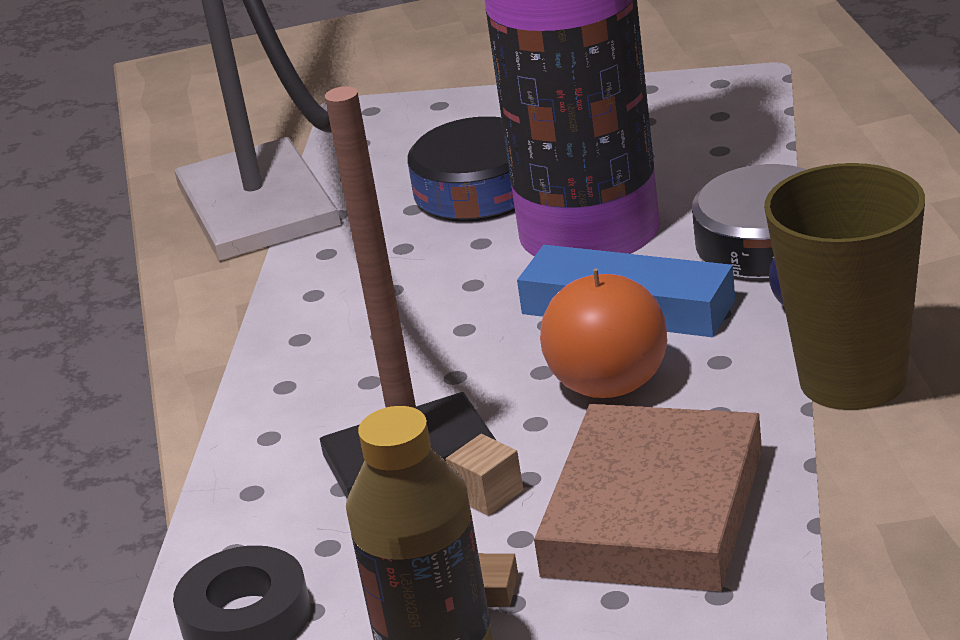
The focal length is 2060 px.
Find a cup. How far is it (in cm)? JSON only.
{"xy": [848, 278], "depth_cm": 102.8}
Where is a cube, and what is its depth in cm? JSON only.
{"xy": [488, 472], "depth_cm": 103.7}
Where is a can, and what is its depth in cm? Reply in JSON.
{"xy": [462, 170], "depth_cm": 129.4}
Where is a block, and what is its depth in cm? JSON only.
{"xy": [668, 280], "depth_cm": 117.1}
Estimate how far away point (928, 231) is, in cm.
122.4
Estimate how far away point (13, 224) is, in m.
2.72
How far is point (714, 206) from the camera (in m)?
1.21
